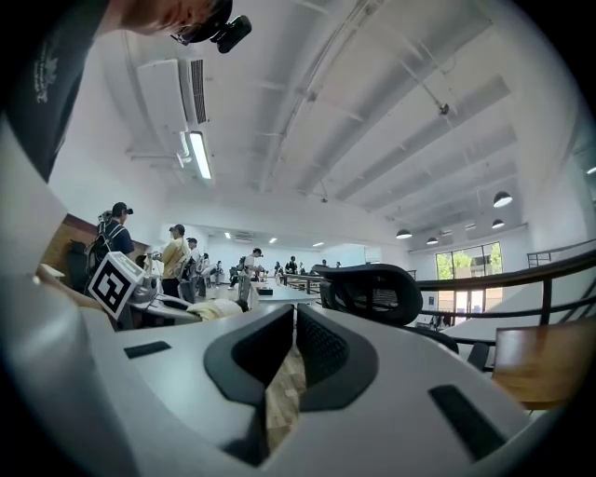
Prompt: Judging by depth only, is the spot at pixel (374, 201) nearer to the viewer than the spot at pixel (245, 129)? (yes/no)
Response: No.

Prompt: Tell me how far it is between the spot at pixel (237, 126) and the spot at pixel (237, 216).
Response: 2.47m.

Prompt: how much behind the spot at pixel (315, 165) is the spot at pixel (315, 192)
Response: 1.21m.

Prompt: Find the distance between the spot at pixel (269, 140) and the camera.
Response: 2.48m.

